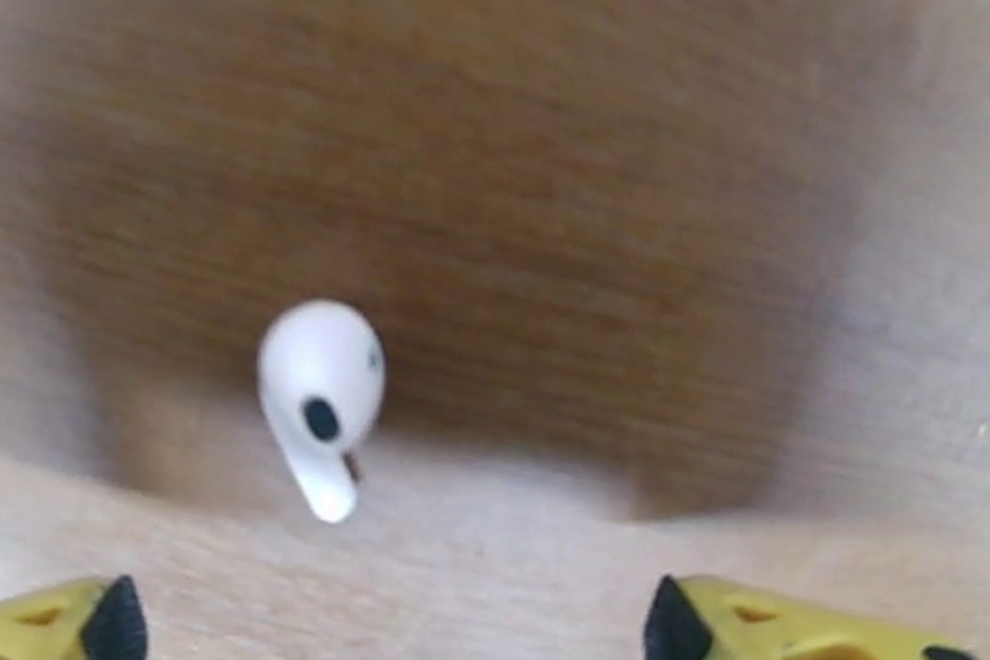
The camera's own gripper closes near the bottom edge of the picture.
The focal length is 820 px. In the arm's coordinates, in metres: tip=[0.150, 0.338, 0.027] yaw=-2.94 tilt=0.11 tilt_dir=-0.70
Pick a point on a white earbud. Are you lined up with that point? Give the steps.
White earbud: pixel (319, 382)
Spot straight below the gripper: (435, 531)
Gap right in the picture ≈ -0.012 m
Gap up in the picture ≈ 0.032 m
Picture right, in the arm's axes = (cos(yaw), sin(yaw)) = (cos(-2.94), sin(-2.94)) = (-0.980, -0.200)
Picture up, in the arm's axes = (-sin(yaw), cos(yaw)) = (0.200, -0.980)
Move = gap right * picture right + gap up * picture up = -0.012 * (-0.980, -0.200) + 0.032 * (0.200, -0.980) = (0.018, -0.029) m
Target = tip + move = (0.150, 0.338) + (0.018, -0.029) = (0.168, 0.309) m
Length of the move = sqrt(0.018^2 + (-0.029)^2) = 0.034 m
Lined up (within 0.02 m)? 0.034 >= 0.02, so no
